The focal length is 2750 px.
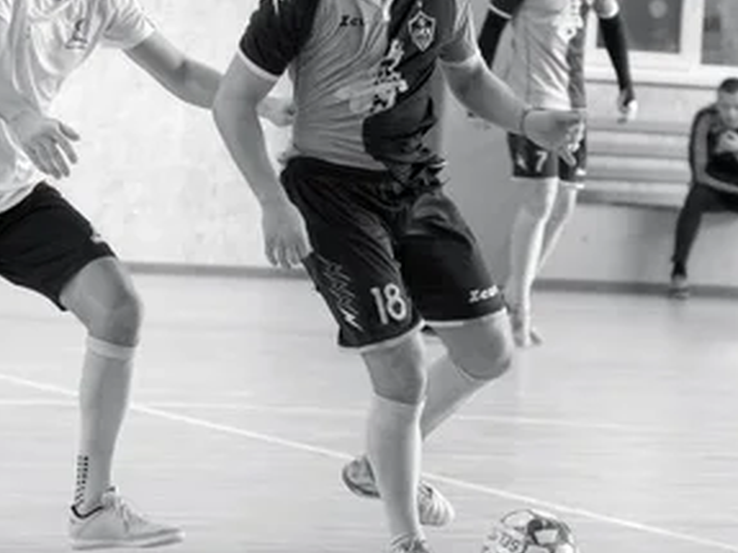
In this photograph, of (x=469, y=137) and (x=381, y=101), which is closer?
(x=381, y=101)

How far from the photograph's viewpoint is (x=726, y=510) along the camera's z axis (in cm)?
681

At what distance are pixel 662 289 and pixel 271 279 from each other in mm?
2678

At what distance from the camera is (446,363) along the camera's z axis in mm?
6269

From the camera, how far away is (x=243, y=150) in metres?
5.23

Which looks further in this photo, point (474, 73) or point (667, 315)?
point (667, 315)

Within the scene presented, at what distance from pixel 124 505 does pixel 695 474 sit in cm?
230

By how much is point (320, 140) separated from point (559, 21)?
6893 mm

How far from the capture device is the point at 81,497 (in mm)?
5700

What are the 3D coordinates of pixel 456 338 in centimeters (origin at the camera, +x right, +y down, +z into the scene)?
(18, 13, 573)

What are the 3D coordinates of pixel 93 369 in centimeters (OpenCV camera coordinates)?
(-56, 19, 563)

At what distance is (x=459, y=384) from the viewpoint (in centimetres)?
609

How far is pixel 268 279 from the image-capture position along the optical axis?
17.3 metres

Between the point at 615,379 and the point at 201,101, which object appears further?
the point at 615,379

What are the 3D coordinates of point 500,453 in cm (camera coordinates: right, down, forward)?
(38, 51, 786)

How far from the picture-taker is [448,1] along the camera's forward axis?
18.1 feet

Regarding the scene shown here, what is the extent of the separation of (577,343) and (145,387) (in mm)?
3551

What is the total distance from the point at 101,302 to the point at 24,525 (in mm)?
669

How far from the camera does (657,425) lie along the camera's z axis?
890 centimetres

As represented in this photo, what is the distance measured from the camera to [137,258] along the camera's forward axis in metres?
17.5

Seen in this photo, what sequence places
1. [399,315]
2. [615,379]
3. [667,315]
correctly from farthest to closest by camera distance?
[667,315], [615,379], [399,315]

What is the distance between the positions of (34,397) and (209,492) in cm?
235

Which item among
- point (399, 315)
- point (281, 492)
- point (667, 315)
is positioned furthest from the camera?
point (667, 315)
